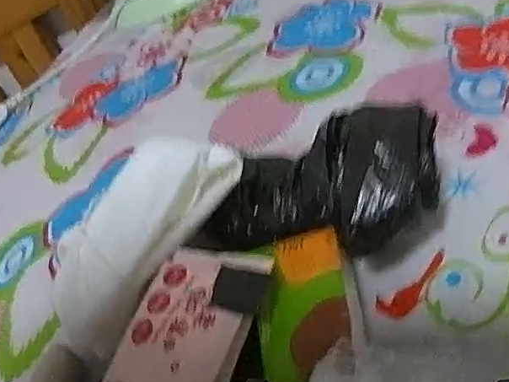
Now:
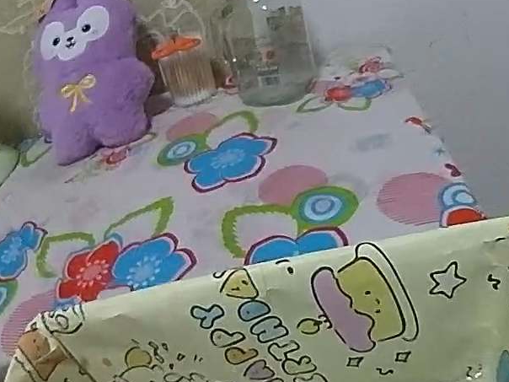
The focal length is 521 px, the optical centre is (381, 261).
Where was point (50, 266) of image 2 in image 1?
[420, 35]
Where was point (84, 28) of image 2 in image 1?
out of view
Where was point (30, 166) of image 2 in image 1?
out of view
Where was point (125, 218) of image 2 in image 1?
out of view
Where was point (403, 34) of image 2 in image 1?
out of view
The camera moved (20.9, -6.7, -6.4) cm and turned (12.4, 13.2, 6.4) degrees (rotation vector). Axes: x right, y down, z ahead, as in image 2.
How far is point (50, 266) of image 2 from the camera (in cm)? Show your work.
Same point in image 1: (420, 35)
Lens distortion: too large to triangulate
Depth by eye ≈ 35.7 cm
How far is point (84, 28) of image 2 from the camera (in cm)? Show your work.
Same point in image 1: out of view, so can't triangulate
Depth by eye ≈ 45.7 cm
